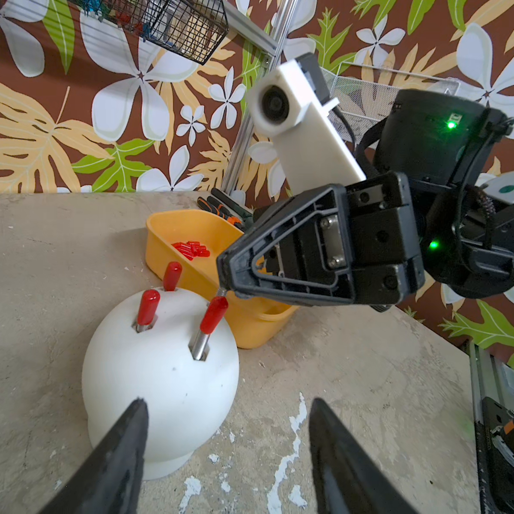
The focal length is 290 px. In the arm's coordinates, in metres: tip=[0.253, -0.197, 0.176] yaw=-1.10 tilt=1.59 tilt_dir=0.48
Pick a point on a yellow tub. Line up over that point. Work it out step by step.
Yellow tub: pixel (255, 316)
Where the gripper would land: below the image
Error right in the image ~ 0.062 m
Error up in the image ~ 0.197 m
Image right, in the arm's axes = (cos(yaw), sin(yaw)) = (cos(-1.10), sin(-1.10)) = (0.454, -0.891)
Image up, in the arm's axes = (-sin(yaw), cos(yaw)) = (0.891, 0.454)
Move = error right * image right + error up * image up = 0.062 * (0.454, -0.891) + 0.197 * (0.891, 0.454) = (0.204, 0.034) m
Target = tip + move = (0.253, -0.197) + (0.204, 0.034) = (0.457, -0.163) m
Length of the move = sqrt(0.204**2 + 0.034**2) = 0.207 m
Lined up before the move (within 0.02 m)? 0.207 >= 0.02, so no
